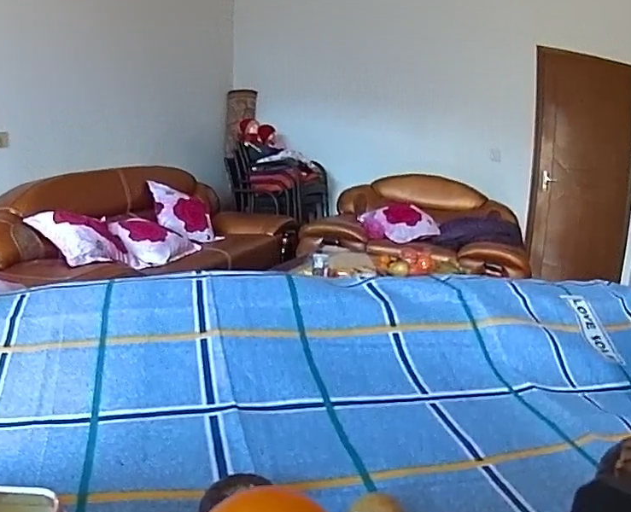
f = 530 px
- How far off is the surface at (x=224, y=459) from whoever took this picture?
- The camera is 276 millimetres from the surface at (x=224, y=459).
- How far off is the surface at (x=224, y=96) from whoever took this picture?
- The camera is 4501 millimetres from the surface at (x=224, y=96).
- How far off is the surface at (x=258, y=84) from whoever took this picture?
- The camera is 4569 millimetres from the surface at (x=258, y=84).
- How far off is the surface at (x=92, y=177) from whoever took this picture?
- The camera is 2817 millimetres from the surface at (x=92, y=177).
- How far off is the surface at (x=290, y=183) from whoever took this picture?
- The camera is 3985 millimetres from the surface at (x=290, y=183).
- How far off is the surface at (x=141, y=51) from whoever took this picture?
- The camera is 3413 millimetres from the surface at (x=141, y=51).
